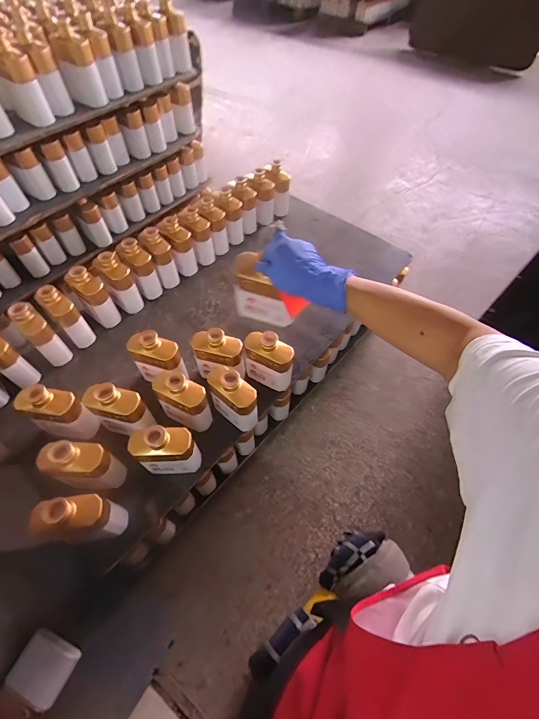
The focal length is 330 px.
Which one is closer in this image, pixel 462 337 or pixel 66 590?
pixel 462 337

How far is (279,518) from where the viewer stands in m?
0.925

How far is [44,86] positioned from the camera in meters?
0.838

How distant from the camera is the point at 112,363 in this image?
0.872 meters

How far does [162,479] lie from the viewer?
69.7 centimetres

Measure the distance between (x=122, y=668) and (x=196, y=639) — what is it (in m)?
0.164

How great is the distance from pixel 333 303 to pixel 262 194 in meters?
0.808

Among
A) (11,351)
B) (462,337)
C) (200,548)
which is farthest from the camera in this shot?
(200,548)

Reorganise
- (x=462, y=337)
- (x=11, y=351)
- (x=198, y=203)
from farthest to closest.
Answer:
(x=198, y=203)
(x=11, y=351)
(x=462, y=337)

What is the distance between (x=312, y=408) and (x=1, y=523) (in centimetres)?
92.0

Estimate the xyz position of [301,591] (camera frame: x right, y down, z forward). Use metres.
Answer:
(0.079, 0.582, 0.833)

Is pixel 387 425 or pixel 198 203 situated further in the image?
pixel 387 425

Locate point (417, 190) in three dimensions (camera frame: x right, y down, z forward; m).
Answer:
(0.805, -0.920, 1.813)

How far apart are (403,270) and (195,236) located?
0.680 metres

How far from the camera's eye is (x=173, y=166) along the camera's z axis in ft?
3.924

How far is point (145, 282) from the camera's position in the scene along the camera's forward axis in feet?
3.056

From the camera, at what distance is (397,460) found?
3.340ft

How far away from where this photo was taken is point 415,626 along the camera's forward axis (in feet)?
1.097

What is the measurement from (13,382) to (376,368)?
1034 millimetres

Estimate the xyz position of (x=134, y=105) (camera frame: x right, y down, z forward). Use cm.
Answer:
(-41.5, -77.8, 102.1)

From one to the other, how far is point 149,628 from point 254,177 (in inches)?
50.61

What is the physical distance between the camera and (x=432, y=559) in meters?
0.884

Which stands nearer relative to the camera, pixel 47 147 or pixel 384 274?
pixel 47 147
